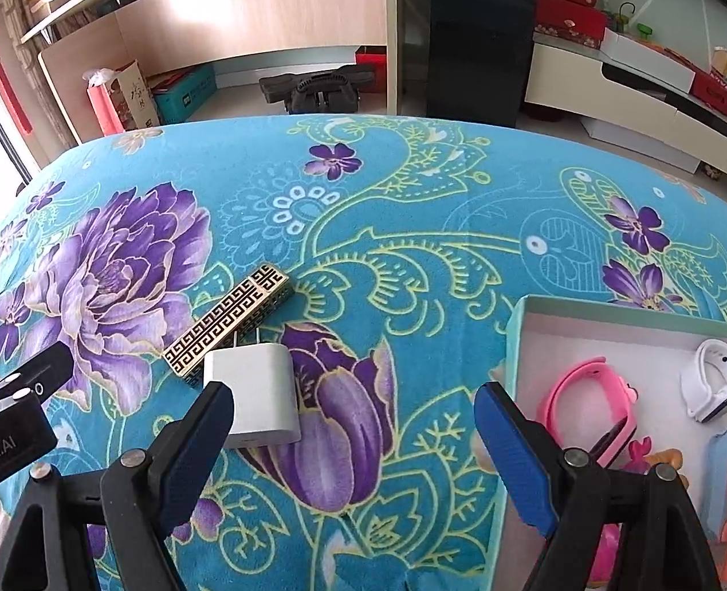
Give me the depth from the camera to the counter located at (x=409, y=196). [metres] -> Around 0.228 metres.
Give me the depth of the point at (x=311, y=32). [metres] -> Around 1.017 metres.
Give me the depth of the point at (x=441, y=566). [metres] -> Around 0.115 metres.
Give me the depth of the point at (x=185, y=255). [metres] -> Around 0.215 metres.
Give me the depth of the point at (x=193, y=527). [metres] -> Around 0.123 metres.
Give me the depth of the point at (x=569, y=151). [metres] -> Around 0.261 metres.
